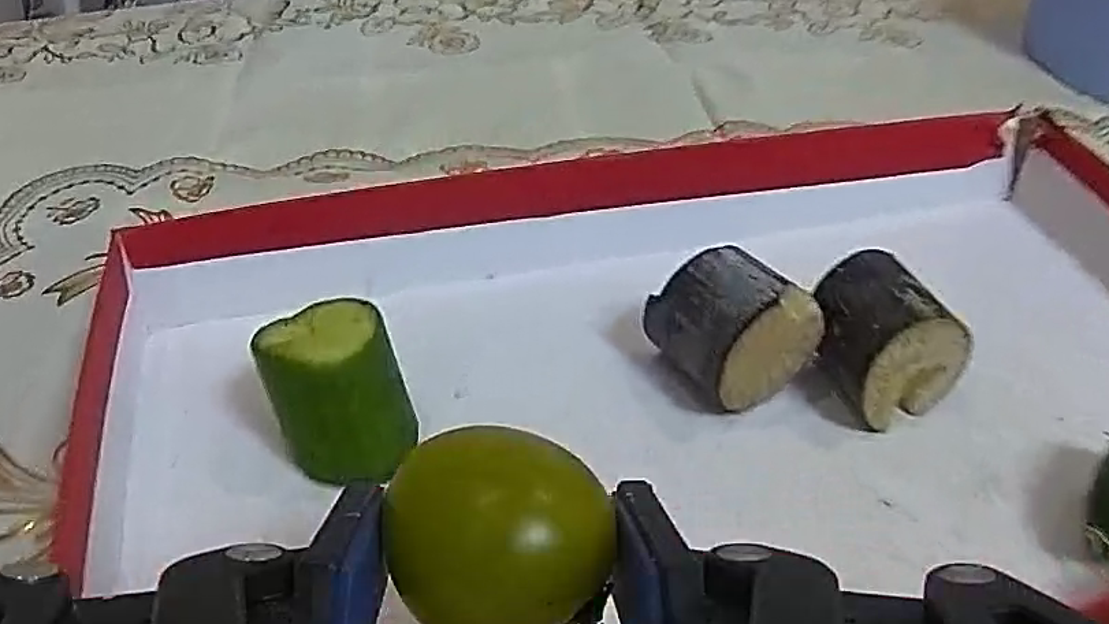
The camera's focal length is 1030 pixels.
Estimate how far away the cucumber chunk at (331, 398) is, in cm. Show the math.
Actual size: about 3.1 cm
Edge pixels: (277, 417), (403, 375)
Size in the image = sqrt((403 - 277)^2 + (417 - 375)^2) = 133 px
Distance = focal length * actual size / size in the image = 1030 * 3.1 / 133 = 24.0 cm
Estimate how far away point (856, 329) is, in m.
0.248
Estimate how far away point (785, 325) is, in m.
0.247
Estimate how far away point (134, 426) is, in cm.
26.0
